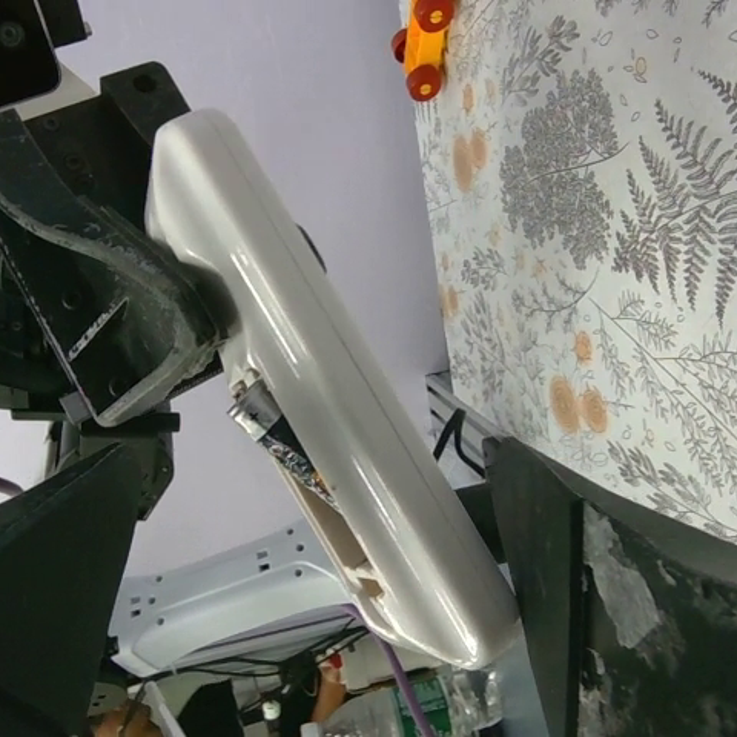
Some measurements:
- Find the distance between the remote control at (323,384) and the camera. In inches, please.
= 5
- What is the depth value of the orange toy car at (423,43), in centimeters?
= 51
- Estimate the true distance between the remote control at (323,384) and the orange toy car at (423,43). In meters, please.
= 0.47
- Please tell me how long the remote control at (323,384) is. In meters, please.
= 0.13
